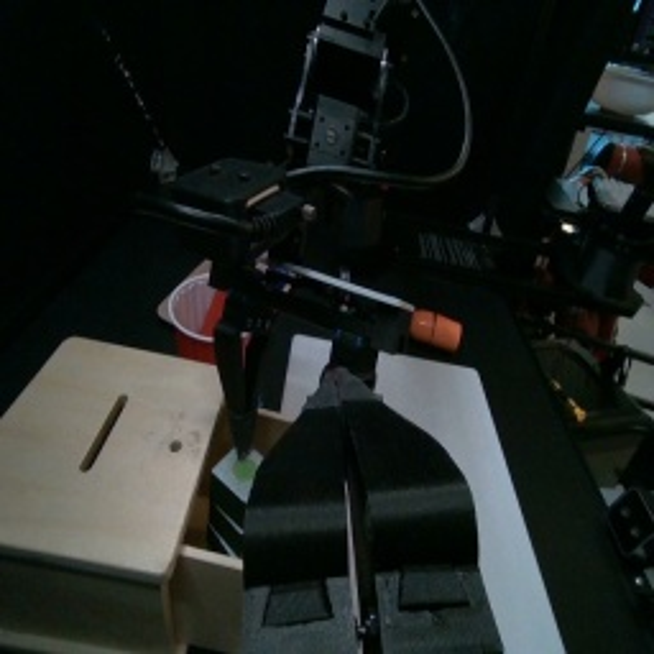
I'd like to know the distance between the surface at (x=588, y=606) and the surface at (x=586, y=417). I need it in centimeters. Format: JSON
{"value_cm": 56.5}

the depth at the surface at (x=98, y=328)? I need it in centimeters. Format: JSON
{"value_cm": 55.9}

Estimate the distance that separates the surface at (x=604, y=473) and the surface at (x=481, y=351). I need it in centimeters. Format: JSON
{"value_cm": 55.9}

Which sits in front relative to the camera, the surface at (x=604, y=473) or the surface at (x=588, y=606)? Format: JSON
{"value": "surface at (x=588, y=606)"}

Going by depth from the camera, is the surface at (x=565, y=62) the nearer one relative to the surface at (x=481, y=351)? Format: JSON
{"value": false}

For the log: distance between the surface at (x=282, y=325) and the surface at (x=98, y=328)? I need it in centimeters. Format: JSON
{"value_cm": 26.3}

